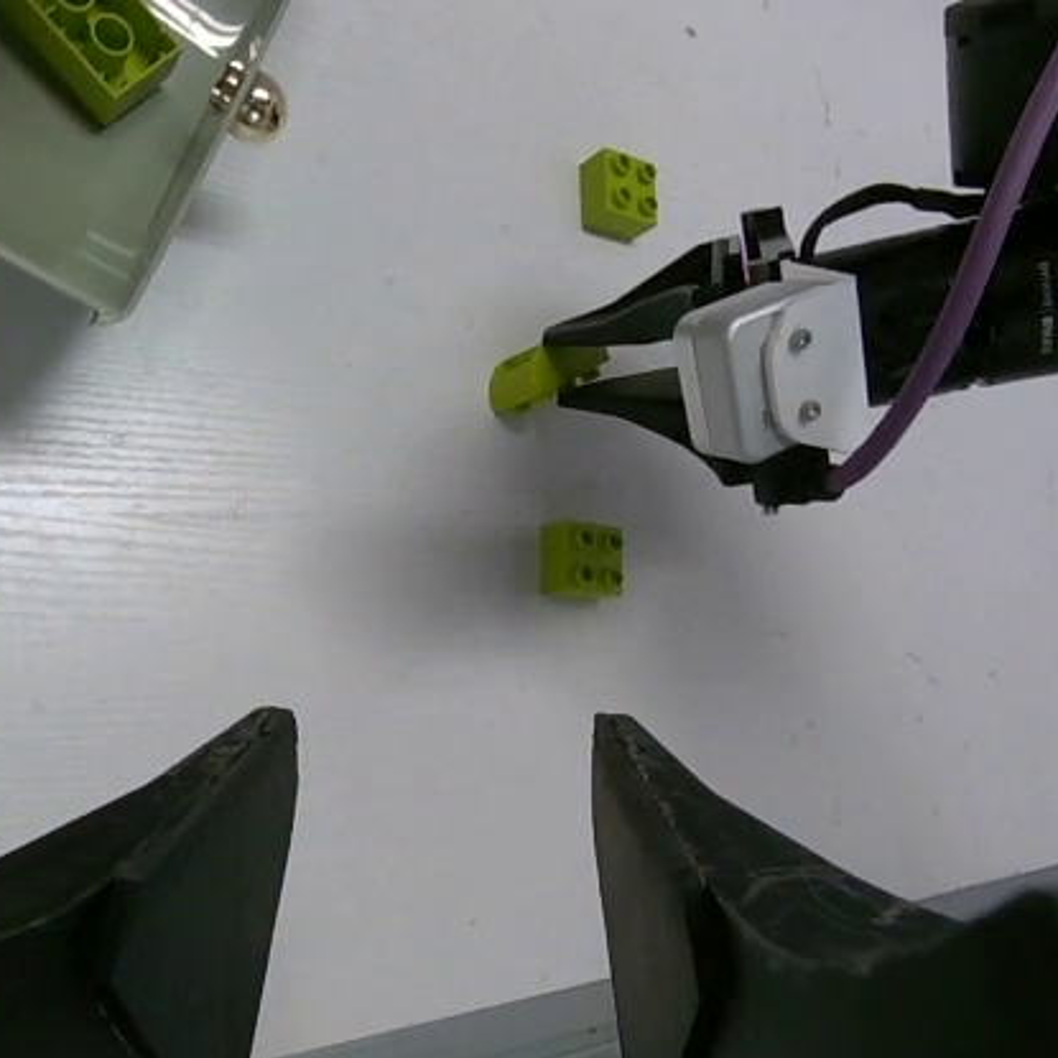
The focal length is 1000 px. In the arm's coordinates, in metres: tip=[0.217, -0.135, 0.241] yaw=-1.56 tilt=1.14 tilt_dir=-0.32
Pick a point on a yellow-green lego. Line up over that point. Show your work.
Yellow-green lego: pixel (615, 179)
Going straight down, the gripper lands at: (74, 751)
Gap right in the image ~ 0.217 m
Gap up in the image ~ 0.270 m
Image right, in the arm's axes = (cos(yaw), sin(yaw)) = (cos(-1.56), sin(-1.56)) = (0.011, -1.000)
Image up, in the arm's axes = (-sin(yaw), cos(yaw)) = (1.000, 0.011)
Move = gap right * image right + gap up * image up = 0.217 * (0.011, -1.000) + 0.270 * (1.000, 0.011) = (0.272, -0.214) m
Target = tip + move = (0.217, -0.135) + (0.272, -0.214) = (0.489, -0.349) m
Length of the move = sqrt(0.272**2 + (-0.214)**2) = 0.346 m
Lined up to begin with (within 0.02 m)? 0.346 >= 0.02, so no
